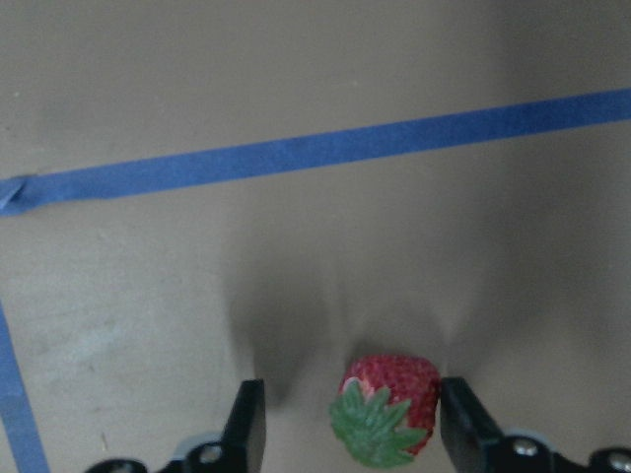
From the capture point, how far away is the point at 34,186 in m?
0.136

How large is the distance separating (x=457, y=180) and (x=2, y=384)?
0.530 feet

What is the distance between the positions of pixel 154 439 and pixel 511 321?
0.130 m

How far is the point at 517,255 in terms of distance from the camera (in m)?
0.155

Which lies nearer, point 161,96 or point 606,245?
point 161,96

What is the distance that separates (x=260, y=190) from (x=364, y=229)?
35 millimetres

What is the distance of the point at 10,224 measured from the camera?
0.450 ft

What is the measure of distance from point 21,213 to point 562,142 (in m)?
0.171

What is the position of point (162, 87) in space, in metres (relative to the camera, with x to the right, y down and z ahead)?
(-0.045, -0.044, 0.134)

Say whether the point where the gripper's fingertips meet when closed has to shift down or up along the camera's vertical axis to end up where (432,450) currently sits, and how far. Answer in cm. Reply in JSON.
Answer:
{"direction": "down", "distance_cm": 2.0}

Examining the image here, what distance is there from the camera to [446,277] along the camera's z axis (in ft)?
0.506

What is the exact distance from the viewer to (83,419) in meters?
0.152

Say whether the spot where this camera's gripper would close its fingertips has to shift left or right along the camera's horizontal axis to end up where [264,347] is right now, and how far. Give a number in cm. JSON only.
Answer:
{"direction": "left", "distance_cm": 3.0}

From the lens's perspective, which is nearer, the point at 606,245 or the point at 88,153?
the point at 88,153

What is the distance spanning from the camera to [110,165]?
13.7 centimetres

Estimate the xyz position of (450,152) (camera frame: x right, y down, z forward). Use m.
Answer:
(0.042, -0.027, 0.146)

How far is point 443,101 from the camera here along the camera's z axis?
0.142 metres

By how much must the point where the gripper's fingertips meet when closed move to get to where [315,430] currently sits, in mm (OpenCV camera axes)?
(-13, 10, 1)

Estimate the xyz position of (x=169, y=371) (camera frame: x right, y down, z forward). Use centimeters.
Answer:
(-4.9, 4.4, 15.2)

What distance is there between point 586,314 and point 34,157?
18.8 centimetres

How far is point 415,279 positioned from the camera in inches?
6.04

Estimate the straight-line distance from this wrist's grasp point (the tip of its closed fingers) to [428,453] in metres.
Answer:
0.037

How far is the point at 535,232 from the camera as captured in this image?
0.506 ft

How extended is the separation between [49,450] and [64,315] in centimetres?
4.9
